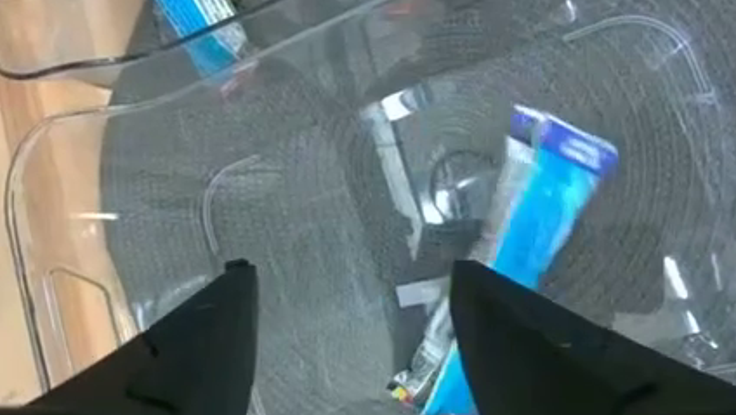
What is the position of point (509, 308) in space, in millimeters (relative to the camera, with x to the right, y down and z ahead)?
(21, 15, 87)

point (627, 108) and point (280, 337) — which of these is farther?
point (280, 337)

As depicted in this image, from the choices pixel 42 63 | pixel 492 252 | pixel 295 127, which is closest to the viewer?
pixel 492 252

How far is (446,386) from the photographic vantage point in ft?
0.74

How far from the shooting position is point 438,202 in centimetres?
25.0

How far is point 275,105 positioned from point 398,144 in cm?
6.4

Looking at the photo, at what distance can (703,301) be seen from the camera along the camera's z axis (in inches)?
8.87

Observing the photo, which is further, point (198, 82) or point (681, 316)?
point (198, 82)

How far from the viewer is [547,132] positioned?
0.753 ft

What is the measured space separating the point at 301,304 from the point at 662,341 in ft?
0.49

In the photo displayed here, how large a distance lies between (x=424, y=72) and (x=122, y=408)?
21.9 cm

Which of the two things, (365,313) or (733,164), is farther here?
(365,313)

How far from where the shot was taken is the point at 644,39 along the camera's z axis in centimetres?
23.0

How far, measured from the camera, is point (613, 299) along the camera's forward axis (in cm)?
23.3

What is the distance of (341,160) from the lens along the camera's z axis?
0.26 m

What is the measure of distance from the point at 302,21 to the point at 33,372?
9.94 inches

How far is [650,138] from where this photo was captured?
0.756 ft

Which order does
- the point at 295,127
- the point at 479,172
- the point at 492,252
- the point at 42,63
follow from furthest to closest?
the point at 42,63
the point at 295,127
the point at 479,172
the point at 492,252

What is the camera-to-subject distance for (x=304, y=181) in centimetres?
26.7

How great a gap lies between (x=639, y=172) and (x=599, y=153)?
0.060 ft

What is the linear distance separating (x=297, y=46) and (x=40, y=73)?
159 millimetres

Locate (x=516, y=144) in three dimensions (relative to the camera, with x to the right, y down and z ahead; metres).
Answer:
(0.059, -0.025, 0.234)

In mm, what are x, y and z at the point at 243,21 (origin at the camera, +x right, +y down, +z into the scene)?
(-59, -88, 261)
